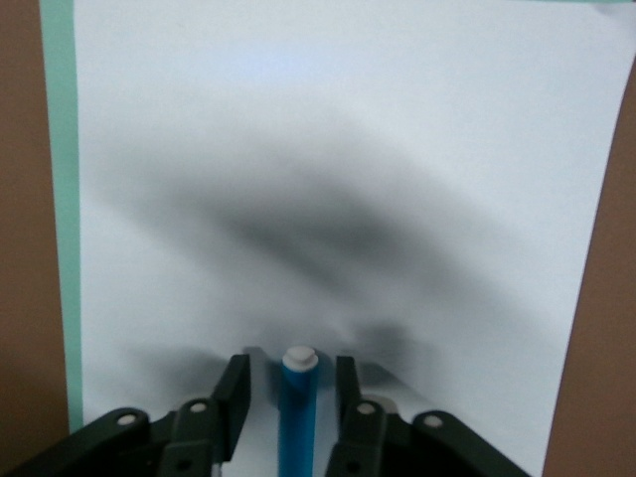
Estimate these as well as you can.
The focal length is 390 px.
distance between point <138, 144> and point <267, 210> (cm) = 6
camera range to point <138, 144> (cm) = 16
point <449, 437> observed depth (cm) = 10
